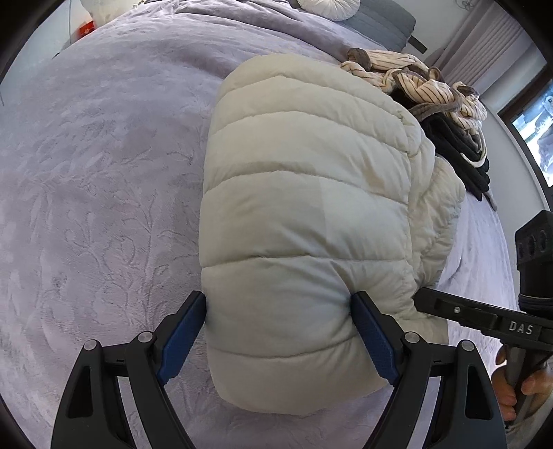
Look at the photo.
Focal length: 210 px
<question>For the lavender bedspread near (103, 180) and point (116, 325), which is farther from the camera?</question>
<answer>lavender bedspread near (103, 180)</answer>
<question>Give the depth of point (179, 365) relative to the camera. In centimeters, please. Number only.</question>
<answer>7.2</answer>
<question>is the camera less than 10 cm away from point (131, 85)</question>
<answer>No</answer>
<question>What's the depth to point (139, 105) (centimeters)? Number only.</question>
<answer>19.8</answer>
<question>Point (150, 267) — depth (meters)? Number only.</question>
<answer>0.146</answer>
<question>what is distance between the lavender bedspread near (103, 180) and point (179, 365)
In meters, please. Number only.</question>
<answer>0.193</answer>
